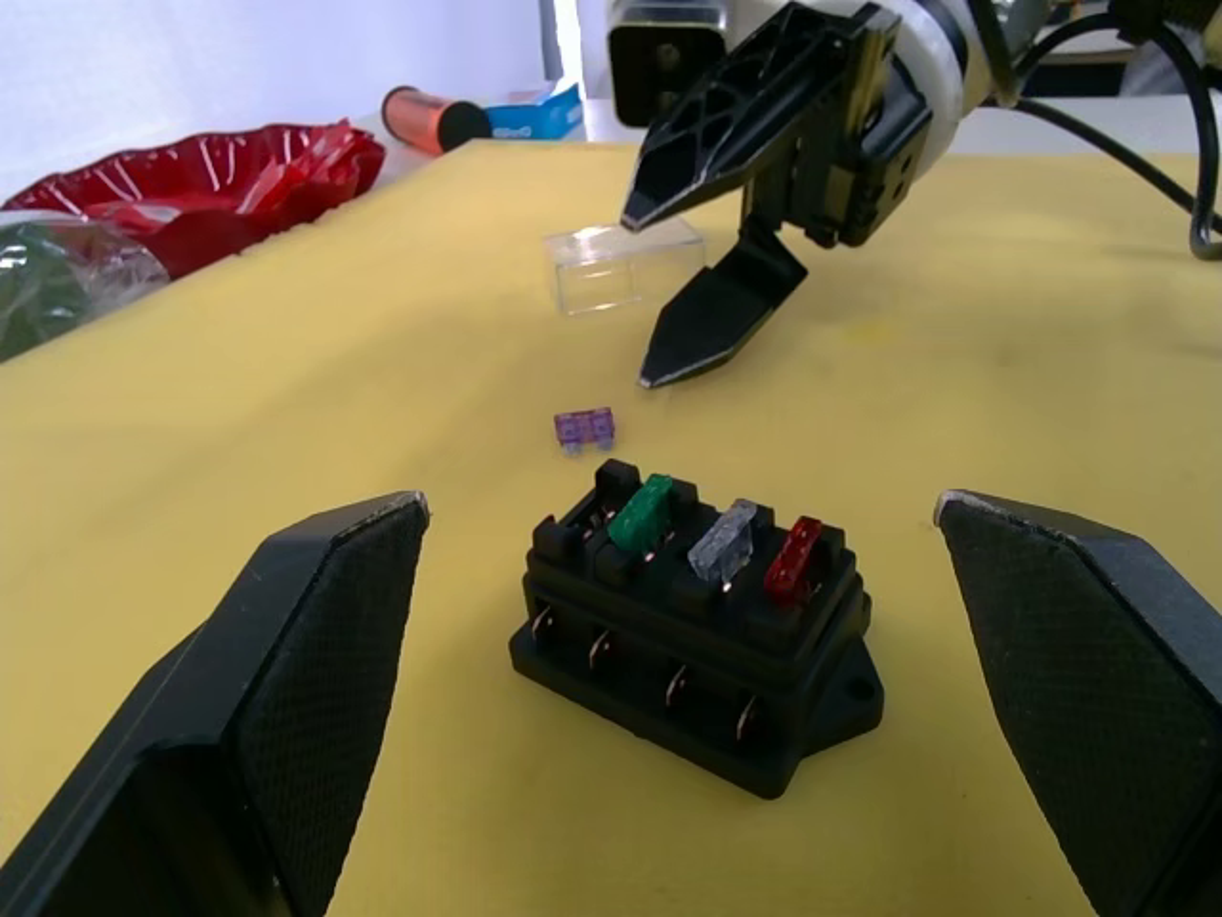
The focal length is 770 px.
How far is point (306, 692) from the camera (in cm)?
6.6
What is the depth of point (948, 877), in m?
0.115
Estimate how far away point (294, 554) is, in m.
0.075
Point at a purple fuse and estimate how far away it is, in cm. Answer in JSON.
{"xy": [583, 426], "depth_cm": 24.0}
